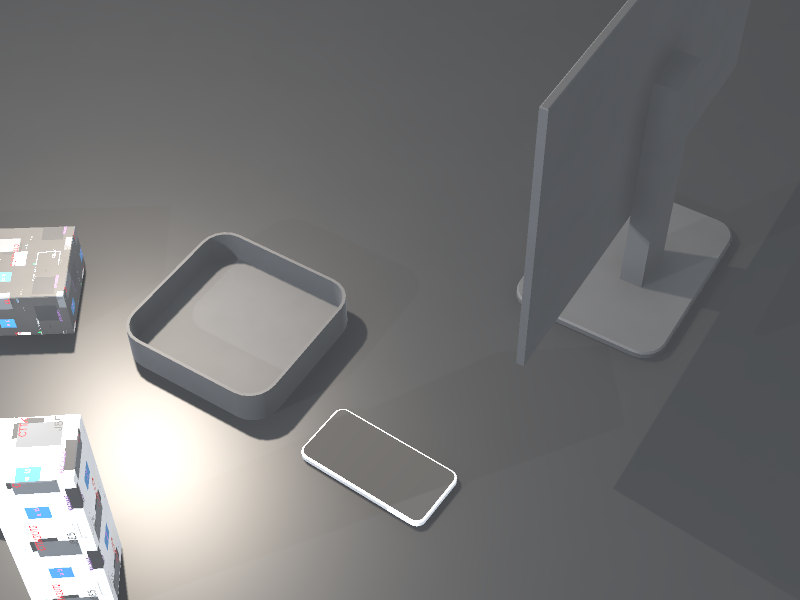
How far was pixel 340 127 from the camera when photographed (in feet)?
5.368

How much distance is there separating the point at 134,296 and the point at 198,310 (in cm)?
7.5

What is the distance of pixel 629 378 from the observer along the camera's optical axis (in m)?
1.384

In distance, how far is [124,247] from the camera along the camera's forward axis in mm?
1510

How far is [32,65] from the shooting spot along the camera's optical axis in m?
1.717

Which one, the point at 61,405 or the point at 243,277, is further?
the point at 243,277

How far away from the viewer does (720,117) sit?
1642 mm

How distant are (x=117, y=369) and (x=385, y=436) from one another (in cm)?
28.9

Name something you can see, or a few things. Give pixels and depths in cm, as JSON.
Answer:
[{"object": "tray", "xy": [238, 325], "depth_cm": 143.0}, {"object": "phone", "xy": [379, 467], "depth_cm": 130.6}]

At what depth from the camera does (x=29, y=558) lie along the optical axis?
1145 mm

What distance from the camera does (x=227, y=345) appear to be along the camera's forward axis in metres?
1.413

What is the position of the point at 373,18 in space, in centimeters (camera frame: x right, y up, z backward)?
(-3.4, 36.5, -177.4)

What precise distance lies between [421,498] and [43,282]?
17.70 inches

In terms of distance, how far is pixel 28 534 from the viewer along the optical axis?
3.665 ft

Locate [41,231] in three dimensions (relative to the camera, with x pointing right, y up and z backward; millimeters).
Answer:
(-378, 72, -1444)

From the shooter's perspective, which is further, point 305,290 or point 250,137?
point 250,137

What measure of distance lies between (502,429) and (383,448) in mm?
120

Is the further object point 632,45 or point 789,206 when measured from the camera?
point 789,206
